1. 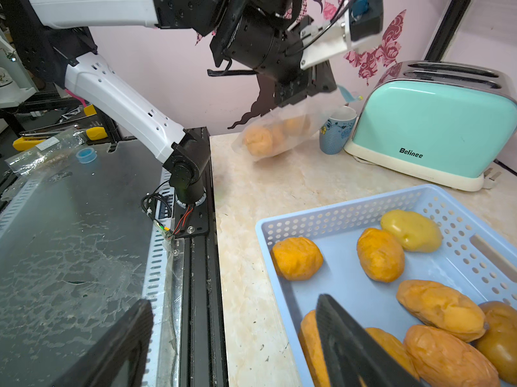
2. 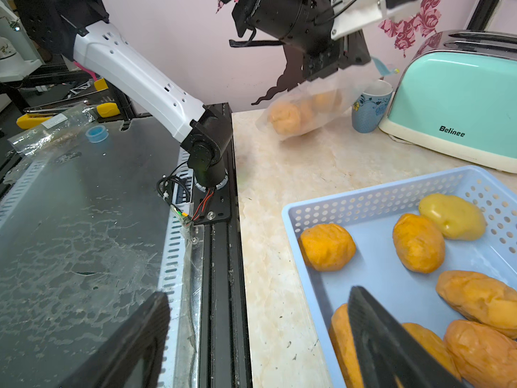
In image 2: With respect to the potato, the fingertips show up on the left side of the frame.
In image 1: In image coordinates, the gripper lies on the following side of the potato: left.
